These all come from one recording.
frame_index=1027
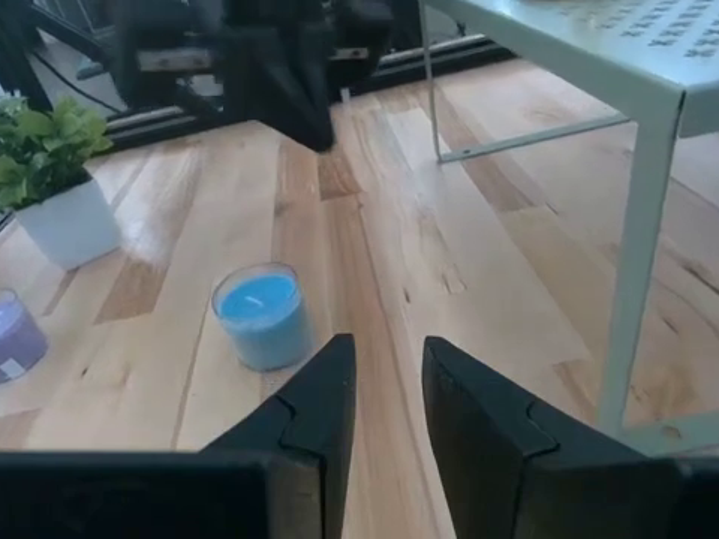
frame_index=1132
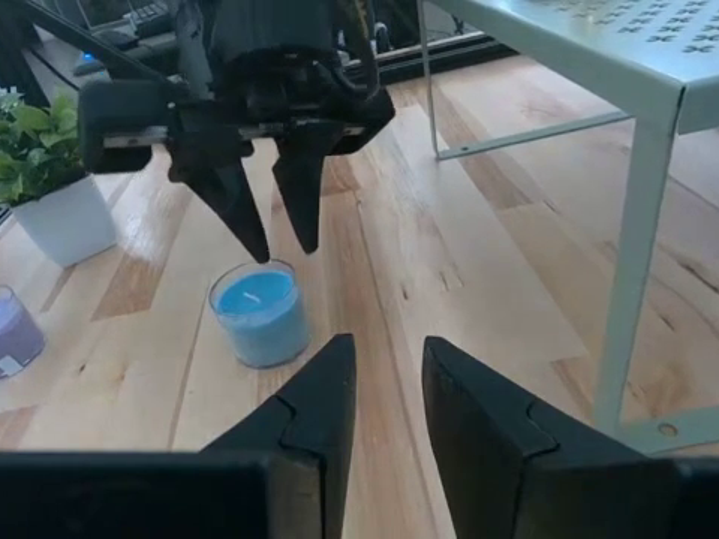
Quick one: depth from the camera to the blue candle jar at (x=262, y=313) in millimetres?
Roughly 263mm
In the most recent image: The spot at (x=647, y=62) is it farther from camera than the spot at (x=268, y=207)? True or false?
False
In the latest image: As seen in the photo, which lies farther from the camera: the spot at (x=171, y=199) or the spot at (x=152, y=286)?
The spot at (x=171, y=199)
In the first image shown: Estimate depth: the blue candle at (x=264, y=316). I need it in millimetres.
Roughly 265mm
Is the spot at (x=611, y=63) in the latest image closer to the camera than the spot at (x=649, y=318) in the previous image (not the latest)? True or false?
True
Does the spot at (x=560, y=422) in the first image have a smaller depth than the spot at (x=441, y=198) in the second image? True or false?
True
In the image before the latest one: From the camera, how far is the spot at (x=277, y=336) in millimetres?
Roughly 269mm
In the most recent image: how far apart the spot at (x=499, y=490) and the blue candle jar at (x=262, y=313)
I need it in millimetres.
Roughly 209mm
